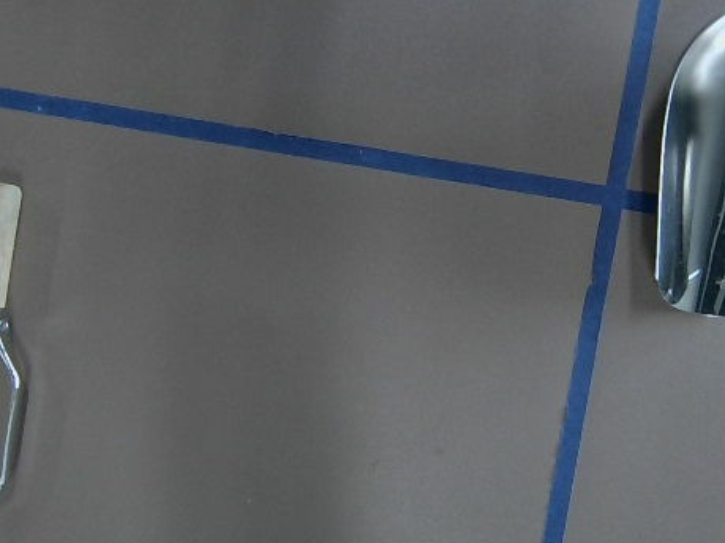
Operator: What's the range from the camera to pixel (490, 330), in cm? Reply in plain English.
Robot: From where the picture was taken, pixel (490, 330) is about 36 centimeters away.
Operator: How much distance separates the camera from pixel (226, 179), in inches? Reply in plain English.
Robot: The depth of pixel (226, 179) is 14 inches.
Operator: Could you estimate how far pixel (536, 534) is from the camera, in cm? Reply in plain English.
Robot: In this image, the depth of pixel (536, 534) is roughly 36 centimeters.
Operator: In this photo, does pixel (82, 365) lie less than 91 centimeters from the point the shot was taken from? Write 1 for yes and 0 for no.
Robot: 1
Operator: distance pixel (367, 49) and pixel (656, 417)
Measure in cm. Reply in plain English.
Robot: The estimated distance from pixel (656, 417) to pixel (367, 49) is 23 centimeters.
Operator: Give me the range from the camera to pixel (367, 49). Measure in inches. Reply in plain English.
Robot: From the viewpoint of this photo, pixel (367, 49) is 14 inches away.
